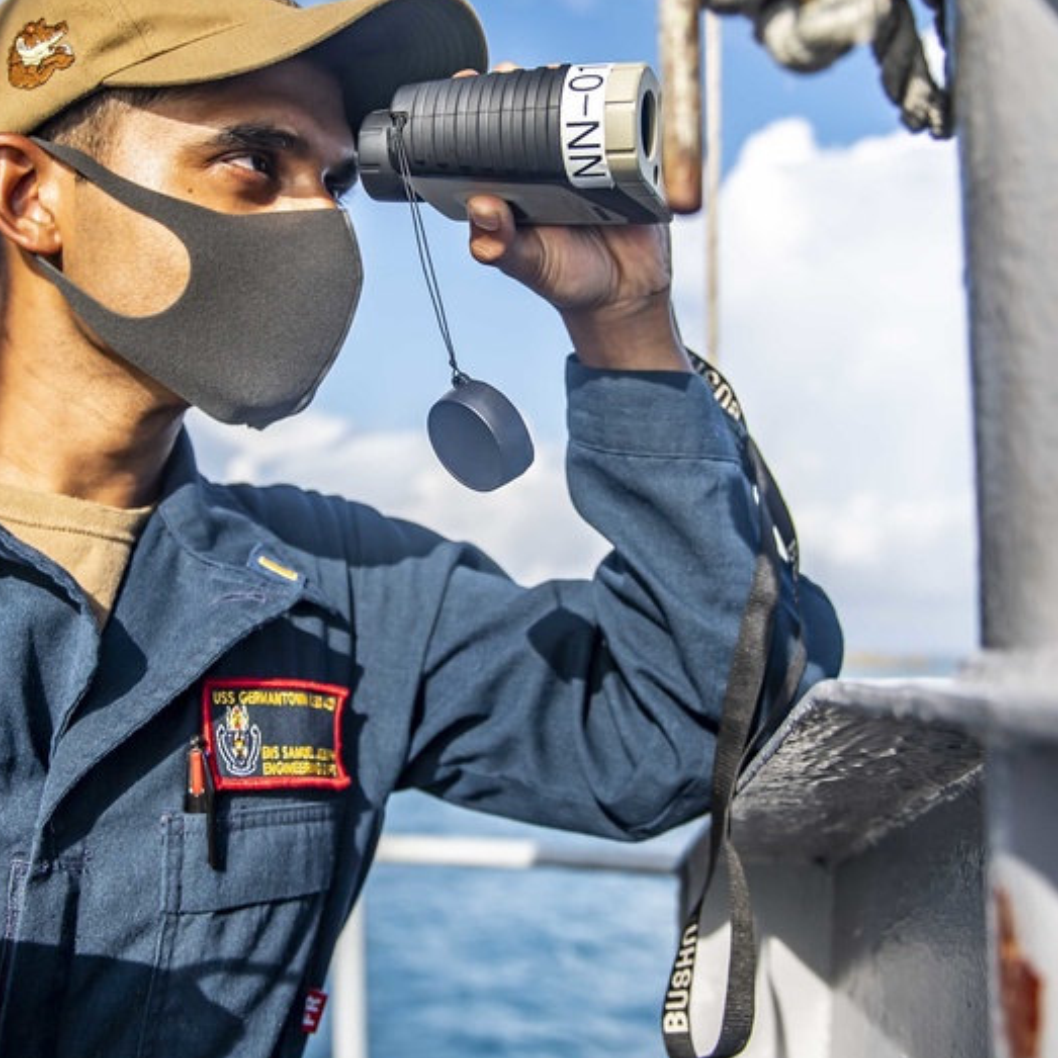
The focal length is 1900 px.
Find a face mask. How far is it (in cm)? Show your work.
Position in the image: (233, 300)
Opposite edges: (31, 138), (342, 344)
Size in pixels = √((342 − 31)² + (344 − 138)²) = 373 px
True size ≈ 19.0 cm
Distance = focal length × true size ÷ size in pixels = 1900 × 19.0 ÷ 373 = 96.8 cm
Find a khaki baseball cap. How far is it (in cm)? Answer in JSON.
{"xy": [185, 37], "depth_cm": 98.2}
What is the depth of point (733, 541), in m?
0.924
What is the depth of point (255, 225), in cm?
96.7
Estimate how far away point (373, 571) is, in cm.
104.3
